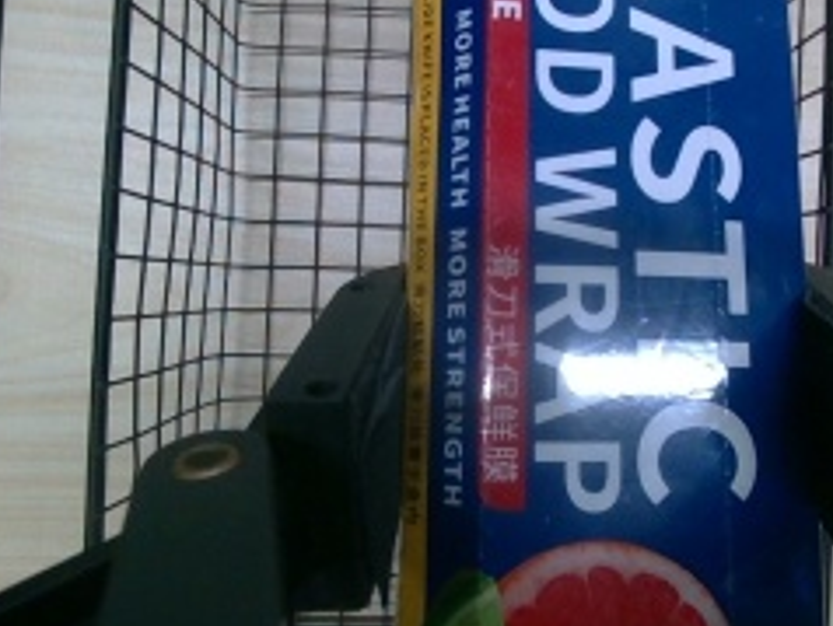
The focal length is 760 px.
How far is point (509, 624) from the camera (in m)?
0.077
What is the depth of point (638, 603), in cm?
7.9
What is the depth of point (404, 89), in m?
0.232
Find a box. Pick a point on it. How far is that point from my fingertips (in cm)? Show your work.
Where the fingertips would meet: pixel (590, 323), depth ≈ 11.4 cm
Box: pixel (614, 543), depth ≈ 8.0 cm
Ahead = object depth - fingertip depth = 8.0 - 11.4 = -3.4 cm
Right of the fingertips ≈ 0.0 cm
Down from the fingertips ≈ 2.1 cm
Distance = sqrt(ahead^2 + right^2 + down^2) = sqrt((-3.4)^2 + 0.0^2 + 2.1^2) = 4.0 cm
